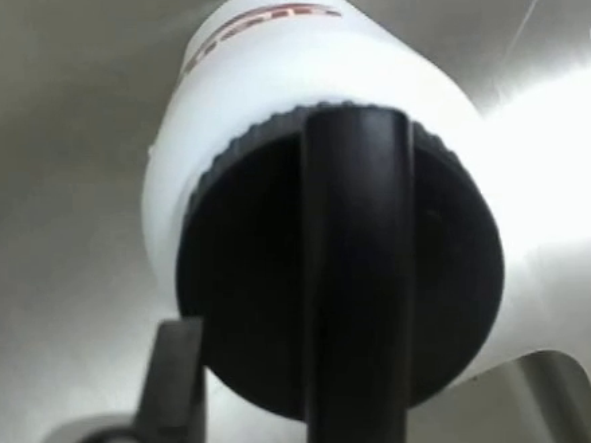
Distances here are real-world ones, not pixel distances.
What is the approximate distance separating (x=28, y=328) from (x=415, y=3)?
22.7 cm

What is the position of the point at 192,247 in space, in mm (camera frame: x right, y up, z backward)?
(-19, -5, -182)

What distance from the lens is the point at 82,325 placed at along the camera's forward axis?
0.454 m

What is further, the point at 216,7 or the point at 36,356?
the point at 36,356

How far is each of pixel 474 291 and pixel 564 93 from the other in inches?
10.32

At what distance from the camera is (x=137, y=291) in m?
0.451

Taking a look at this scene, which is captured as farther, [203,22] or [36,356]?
[36,356]

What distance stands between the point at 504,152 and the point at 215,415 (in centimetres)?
18.3

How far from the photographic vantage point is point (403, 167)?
0.150m

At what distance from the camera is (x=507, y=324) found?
0.463m

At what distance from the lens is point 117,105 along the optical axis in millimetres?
427

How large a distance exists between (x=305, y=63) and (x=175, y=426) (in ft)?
0.338

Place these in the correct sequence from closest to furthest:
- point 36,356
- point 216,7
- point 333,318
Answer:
1. point 333,318
2. point 216,7
3. point 36,356

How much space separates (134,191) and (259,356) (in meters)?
0.261

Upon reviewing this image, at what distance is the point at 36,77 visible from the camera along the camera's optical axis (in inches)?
16.60

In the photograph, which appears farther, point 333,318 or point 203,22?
point 203,22

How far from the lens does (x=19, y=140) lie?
1.407 ft

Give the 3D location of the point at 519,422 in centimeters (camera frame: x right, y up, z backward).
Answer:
(10.8, -9.8, -47.8)

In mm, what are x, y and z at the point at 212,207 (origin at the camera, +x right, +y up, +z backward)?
(-15, 2, -179)

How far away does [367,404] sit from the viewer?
15.4cm

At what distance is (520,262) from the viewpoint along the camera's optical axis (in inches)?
17.91

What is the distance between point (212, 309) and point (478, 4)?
27.7 centimetres

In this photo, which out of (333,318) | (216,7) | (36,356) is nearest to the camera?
(333,318)
